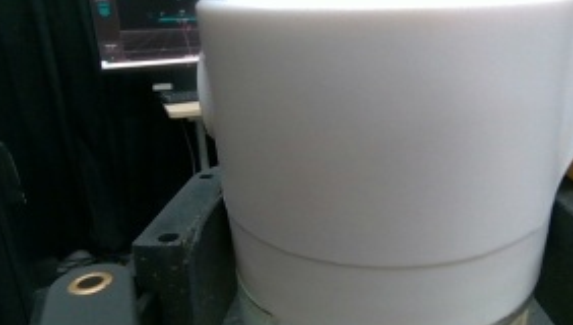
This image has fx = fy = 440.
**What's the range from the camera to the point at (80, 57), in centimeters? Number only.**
184.5

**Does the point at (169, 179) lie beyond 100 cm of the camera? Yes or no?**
yes

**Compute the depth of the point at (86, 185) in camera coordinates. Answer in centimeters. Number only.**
192.7

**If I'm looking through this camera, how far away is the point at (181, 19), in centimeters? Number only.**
168.6

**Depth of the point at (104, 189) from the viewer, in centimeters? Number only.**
195.8

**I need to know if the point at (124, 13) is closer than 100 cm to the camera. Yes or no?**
no

